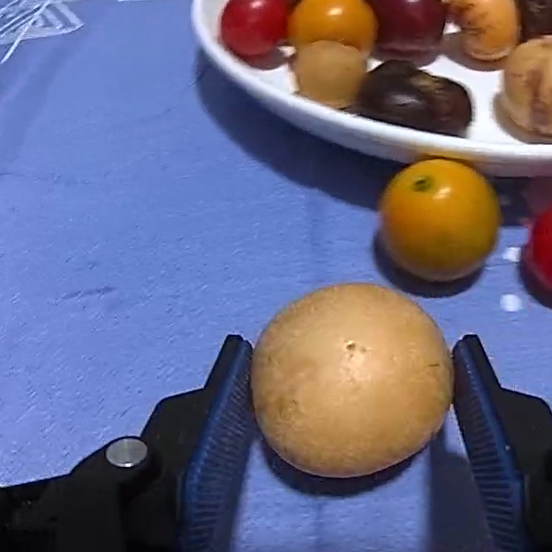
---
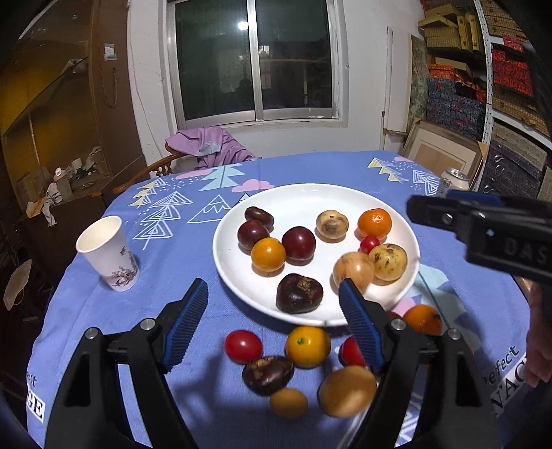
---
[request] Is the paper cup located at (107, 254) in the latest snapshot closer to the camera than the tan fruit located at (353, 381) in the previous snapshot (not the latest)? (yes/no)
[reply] no
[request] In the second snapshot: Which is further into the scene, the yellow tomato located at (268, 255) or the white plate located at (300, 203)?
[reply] white plate
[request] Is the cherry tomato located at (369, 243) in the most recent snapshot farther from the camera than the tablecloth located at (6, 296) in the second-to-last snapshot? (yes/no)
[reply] yes
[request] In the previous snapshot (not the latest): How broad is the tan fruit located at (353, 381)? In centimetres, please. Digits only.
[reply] 4.4
